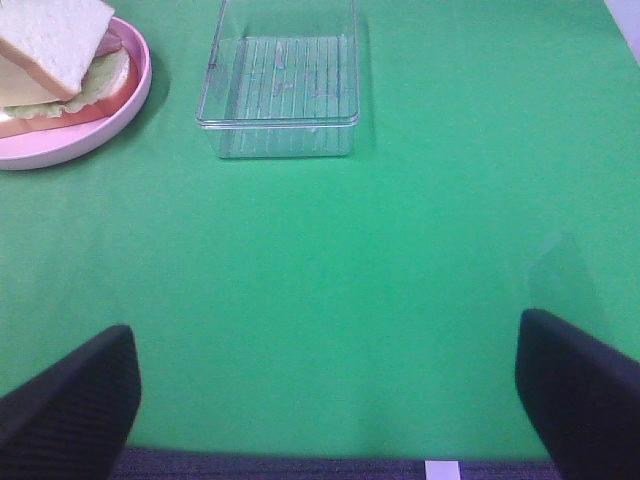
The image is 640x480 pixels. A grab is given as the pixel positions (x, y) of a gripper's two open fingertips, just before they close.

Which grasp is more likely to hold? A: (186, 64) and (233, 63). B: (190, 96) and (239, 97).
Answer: B

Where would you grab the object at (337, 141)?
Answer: [[189, 109], [237, 99]]

